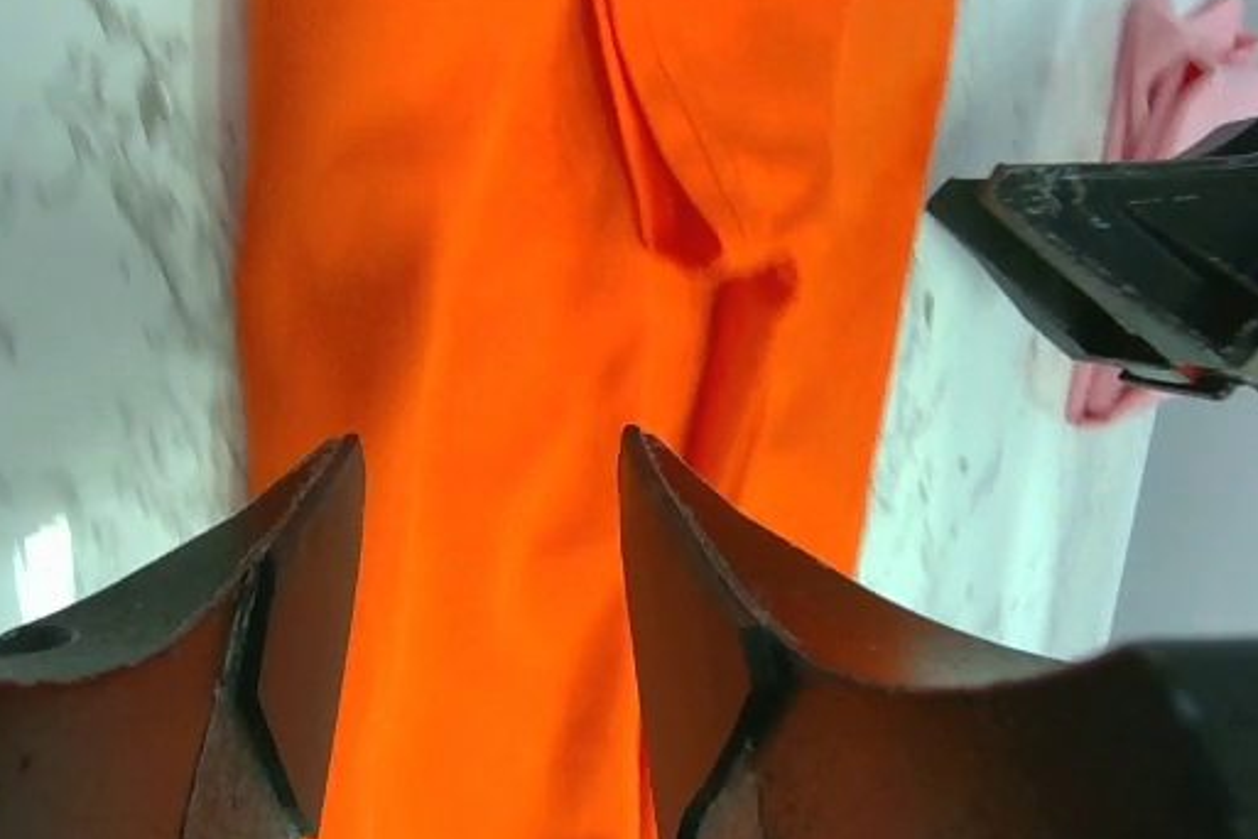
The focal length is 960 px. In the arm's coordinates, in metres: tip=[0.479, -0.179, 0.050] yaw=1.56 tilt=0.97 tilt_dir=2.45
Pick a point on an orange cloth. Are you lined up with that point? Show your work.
Orange cloth: at (599, 11)
Spot straight below the gripper: (386, 427)
Gap right in the image ≈ 0.047 m
Gap up in the image ≈ 0.074 m
Image right, in the arm's axes = (cos(yaw), sin(yaw)) = (cos(1.56), sin(1.56)) = (0.011, 1.000)
Image up, in the arm's axes = (-sin(yaw), cos(yaw)) = (-1.000, 0.011)
Move = gap right × image right + gap up × image up = 0.047 × (0.011, 1.000) + 0.074 × (-1.000, 0.011) = (-0.073, 0.048) m
New position = tip + move = (0.479, -0.179) + (-0.073, 0.048) = (0.406, -0.131) m
Length of the move = √((-0.073)² + 0.048²) = 0.087 m
Lined up (within 0.02 m)? 0.087 ≥ 0.02, so no
